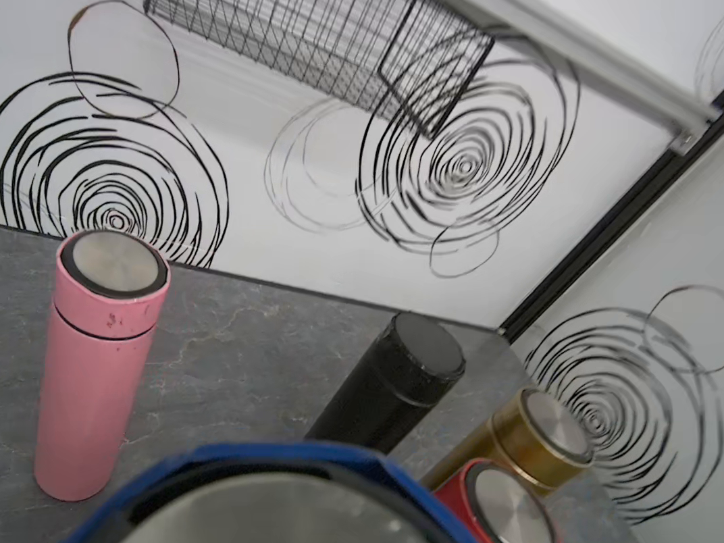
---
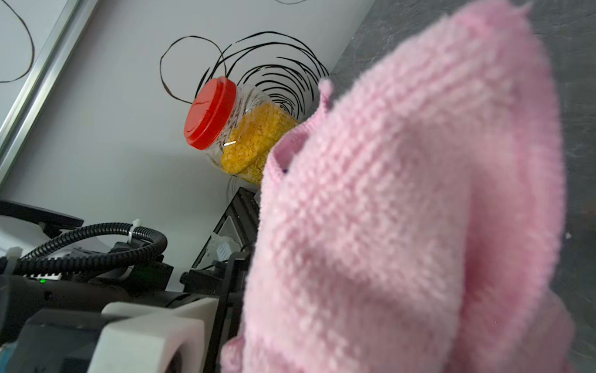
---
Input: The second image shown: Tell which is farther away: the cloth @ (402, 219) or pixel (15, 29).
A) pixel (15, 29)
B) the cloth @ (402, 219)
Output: A)
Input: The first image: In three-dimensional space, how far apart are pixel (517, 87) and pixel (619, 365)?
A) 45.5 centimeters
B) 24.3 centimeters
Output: A)
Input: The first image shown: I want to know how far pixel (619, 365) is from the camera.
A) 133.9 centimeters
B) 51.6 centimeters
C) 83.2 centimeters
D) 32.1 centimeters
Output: C)
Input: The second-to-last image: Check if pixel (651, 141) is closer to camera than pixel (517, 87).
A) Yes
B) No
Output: B)
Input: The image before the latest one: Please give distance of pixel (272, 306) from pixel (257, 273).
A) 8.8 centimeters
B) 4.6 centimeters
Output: A)
